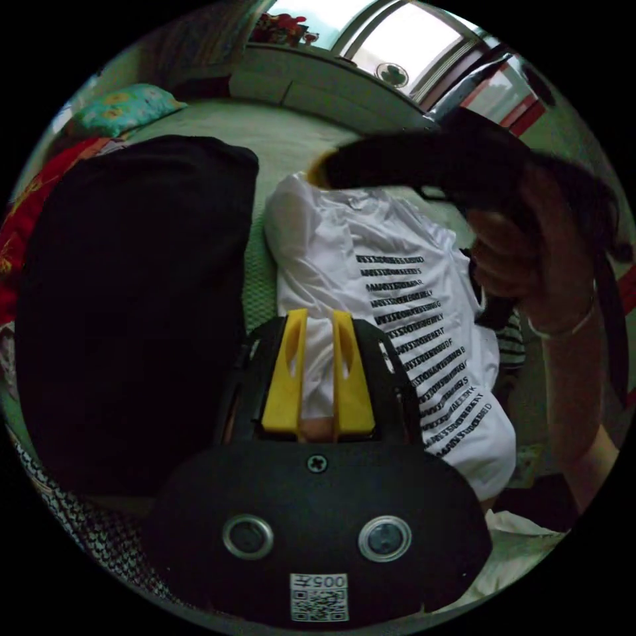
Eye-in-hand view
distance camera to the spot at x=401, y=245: 42 centimetres
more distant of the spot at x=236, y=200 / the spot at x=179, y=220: the spot at x=236, y=200
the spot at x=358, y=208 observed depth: 38 centimetres
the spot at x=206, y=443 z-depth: 13 centimetres
